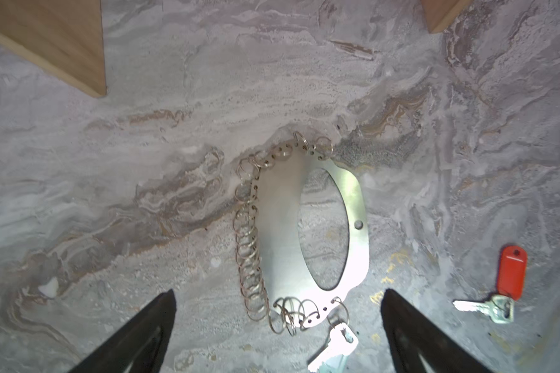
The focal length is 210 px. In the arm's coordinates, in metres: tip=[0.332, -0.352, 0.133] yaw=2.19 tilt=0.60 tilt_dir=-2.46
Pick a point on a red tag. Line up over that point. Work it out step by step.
Red tag: pixel (512, 264)
Spot straight below the gripper: (280, 250)
Error right in the picture ≈ 0.222 m
Error up in the picture ≈ -0.012 m
Picture right, in the arm's axes = (cos(yaw), sin(yaw)) = (cos(2.19), sin(2.19)) = (-0.580, 0.814)
Picture up, in the arm's axes = (-sin(yaw), cos(yaw)) = (-0.814, -0.580)
Move = error right × picture right + error up × picture up = 0.222 × (-0.580, 0.814) + (-0.012) × (-0.814, -0.580) = (-0.119, 0.188) m
Target = tip + move = (0.332, -0.352) + (-0.119, 0.188) = (0.213, -0.164) m
Distance to move = √((-0.119)² + 0.188²) = 0.222 m
Lined up before moving (within 0.02 m)? 0.222 ≥ 0.02, so no
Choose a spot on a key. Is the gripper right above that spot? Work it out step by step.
Key: pixel (498, 307)
Spot straight below the gripper: (280, 250)
Error right in the picture ≈ 0.206 m
Error up in the picture ≈ -0.050 m
Picture right, in the arm's axes = (cos(yaw), sin(yaw)) = (cos(2.19), sin(2.19)) = (-0.580, 0.814)
Picture up, in the arm's axes = (-sin(yaw), cos(yaw)) = (-0.814, -0.580)
Move = error right × picture right + error up × picture up = 0.206 × (-0.580, 0.814) + (-0.050) × (-0.814, -0.580) = (-0.079, 0.197) m
Target = tip + move = (0.332, -0.352) + (-0.079, 0.197) = (0.253, -0.155) m
Distance to move = √((-0.079)² + 0.197²) = 0.212 m
Lined up (within 0.02 m)? 0.212 ≥ 0.02, so no
